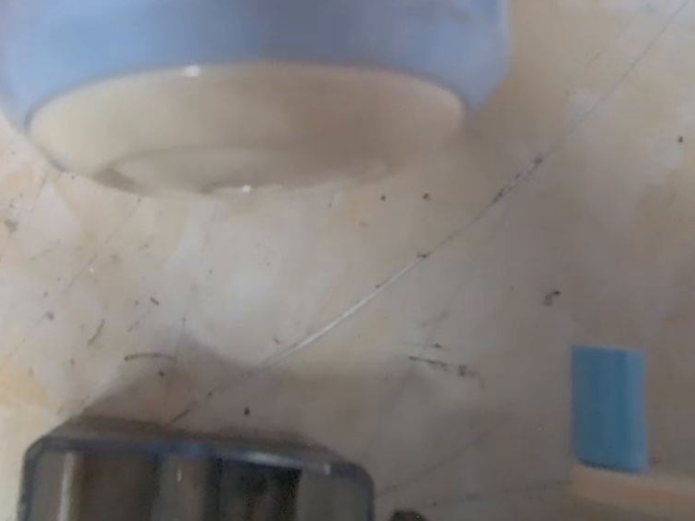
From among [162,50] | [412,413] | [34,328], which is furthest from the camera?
[412,413]

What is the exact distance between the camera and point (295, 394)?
0.445 feet

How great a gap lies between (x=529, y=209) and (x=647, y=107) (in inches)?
1.47

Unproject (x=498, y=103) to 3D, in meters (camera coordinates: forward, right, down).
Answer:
(0.155, 0.032, -0.034)

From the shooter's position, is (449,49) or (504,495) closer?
(449,49)

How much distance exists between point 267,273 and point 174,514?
0.163 feet

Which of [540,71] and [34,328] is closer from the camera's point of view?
[34,328]

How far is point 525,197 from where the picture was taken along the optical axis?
0.155 meters

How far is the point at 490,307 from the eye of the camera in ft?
0.492

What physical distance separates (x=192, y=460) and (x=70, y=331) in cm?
3.5

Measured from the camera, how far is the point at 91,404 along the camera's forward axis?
12.2 cm

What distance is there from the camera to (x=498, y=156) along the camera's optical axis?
0.154m

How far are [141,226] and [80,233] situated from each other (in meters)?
0.013

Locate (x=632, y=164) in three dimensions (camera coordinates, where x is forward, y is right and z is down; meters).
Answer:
(0.163, 0.061, -0.021)

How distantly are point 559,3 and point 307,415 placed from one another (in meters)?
0.107

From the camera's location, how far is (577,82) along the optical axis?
0.529 ft

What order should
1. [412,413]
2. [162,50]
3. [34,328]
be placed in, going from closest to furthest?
[162,50] < [34,328] < [412,413]

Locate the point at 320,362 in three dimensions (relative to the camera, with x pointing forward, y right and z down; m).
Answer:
(0.138, -0.007, 0.020)

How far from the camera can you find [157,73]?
0.052 metres

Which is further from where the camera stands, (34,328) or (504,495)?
(504,495)

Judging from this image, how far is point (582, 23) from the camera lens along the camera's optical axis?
163 mm

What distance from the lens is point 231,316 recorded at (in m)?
0.133
